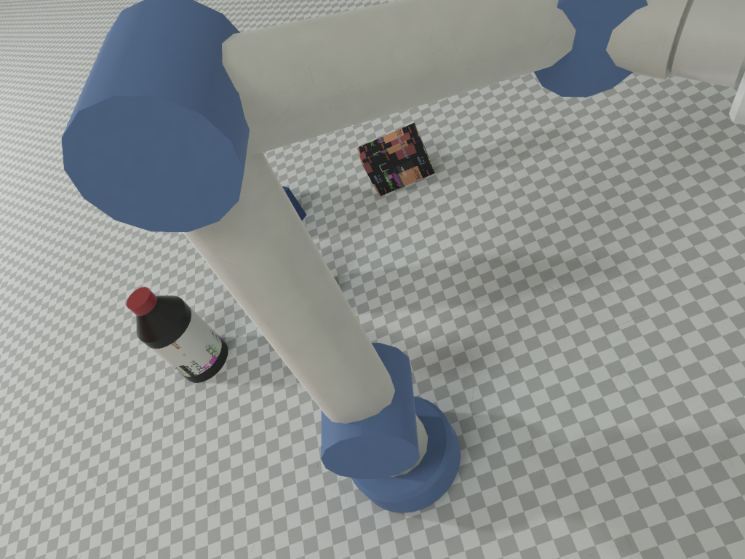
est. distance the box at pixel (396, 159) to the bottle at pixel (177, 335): 34.2 cm.
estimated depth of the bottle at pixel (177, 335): 72.3 cm.
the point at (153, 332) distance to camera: 71.5 cm.
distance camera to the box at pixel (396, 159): 82.5 cm.
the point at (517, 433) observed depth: 59.3 cm.
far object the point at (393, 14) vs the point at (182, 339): The point at (182, 339).
